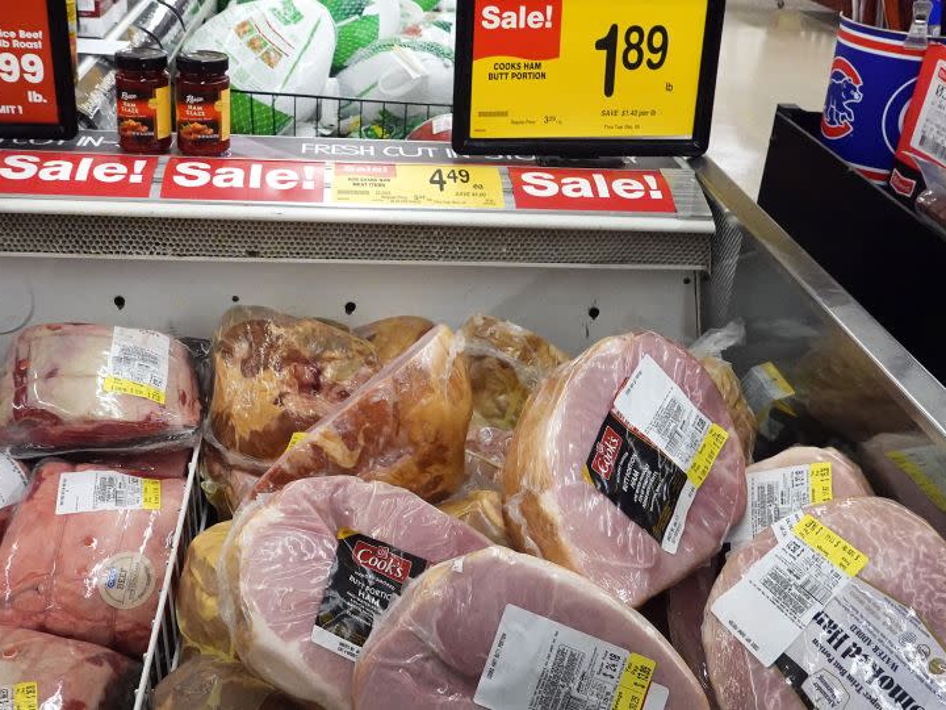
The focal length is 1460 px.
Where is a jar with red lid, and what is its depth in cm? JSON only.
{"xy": [202, 103], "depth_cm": 147.3}
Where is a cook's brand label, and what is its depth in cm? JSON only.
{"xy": [653, 452], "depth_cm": 129.9}
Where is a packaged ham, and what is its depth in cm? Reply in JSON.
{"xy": [626, 468], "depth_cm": 126.9}
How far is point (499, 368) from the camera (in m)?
1.51
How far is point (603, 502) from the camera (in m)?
1.25
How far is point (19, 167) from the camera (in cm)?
145.7
